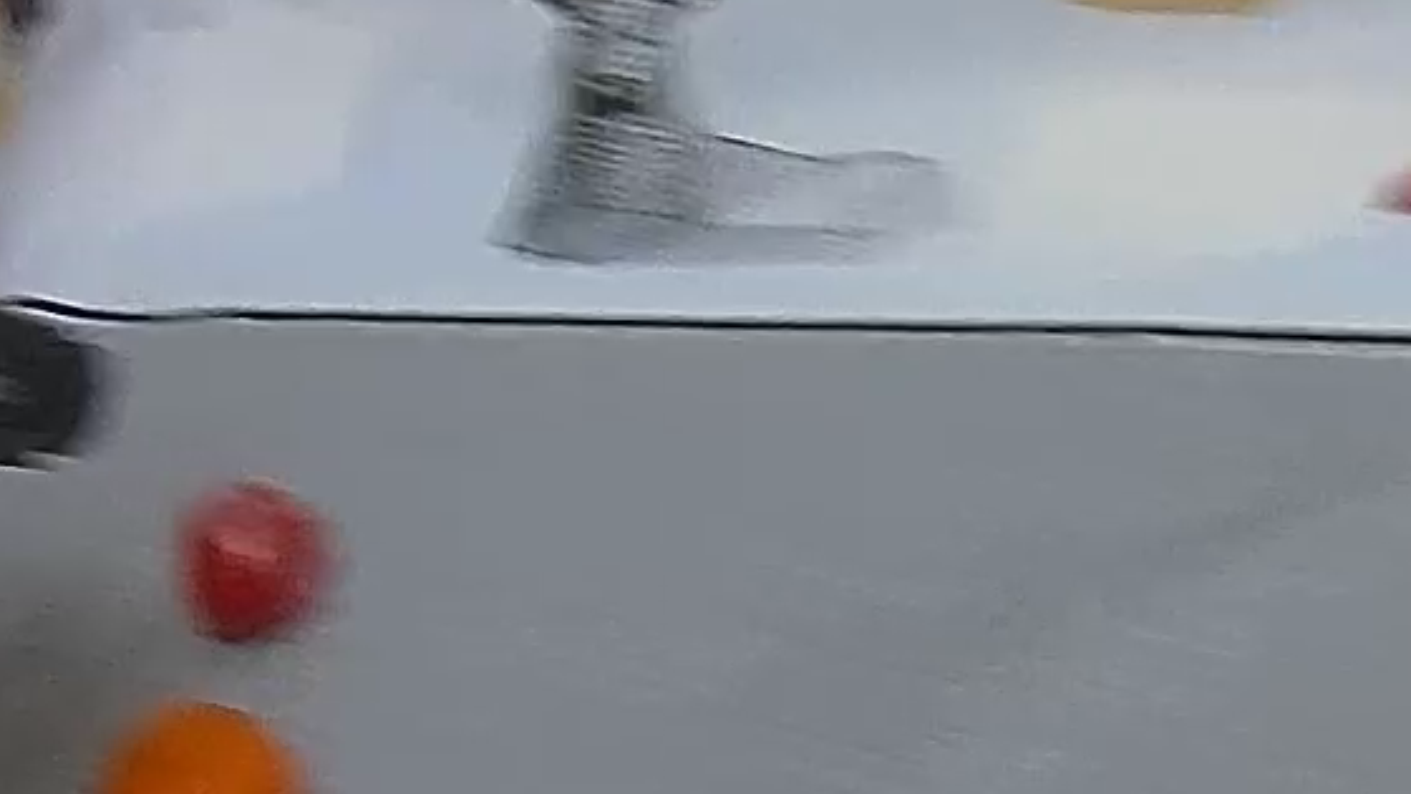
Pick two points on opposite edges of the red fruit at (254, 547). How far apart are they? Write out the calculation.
Physical size: about 3.3 cm
Endpoints: (251, 482), (259, 638)
Size in pixels = sqrt((259 - 251)^2 + (638 - 482)^2) = 156 px
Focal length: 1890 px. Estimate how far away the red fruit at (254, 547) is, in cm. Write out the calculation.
Distance = focal length * physical size / size in pixels = 1890 * 3.3 / 156 = 40.0 cm
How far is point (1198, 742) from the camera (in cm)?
34.3
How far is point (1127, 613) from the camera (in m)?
0.372
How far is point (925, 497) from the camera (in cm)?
40.9
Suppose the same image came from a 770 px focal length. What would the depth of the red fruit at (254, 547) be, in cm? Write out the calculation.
Distance = focal length * physical size / size in pixels = 770 * 3.3 / 156 = 16.3 cm
